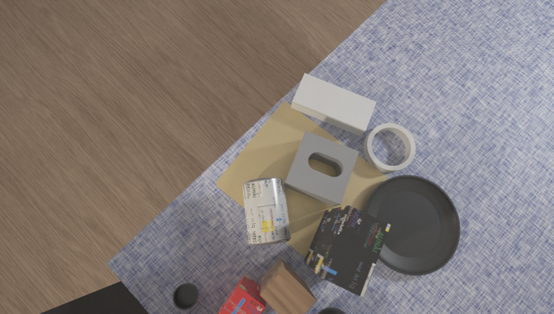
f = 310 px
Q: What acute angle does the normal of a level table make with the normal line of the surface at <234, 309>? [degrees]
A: 0°.
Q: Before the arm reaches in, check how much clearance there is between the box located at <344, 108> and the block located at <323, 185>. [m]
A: 0.051 metres.
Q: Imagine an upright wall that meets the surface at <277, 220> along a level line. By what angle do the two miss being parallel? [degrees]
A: 64°.
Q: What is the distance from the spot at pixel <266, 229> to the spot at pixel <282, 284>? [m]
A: 0.096 metres.
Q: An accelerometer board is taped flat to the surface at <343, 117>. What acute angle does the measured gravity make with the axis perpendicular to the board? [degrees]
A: 1°.
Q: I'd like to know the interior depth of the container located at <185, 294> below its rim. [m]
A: 0.016 metres.
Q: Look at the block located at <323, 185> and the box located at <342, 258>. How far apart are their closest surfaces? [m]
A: 0.012 metres.
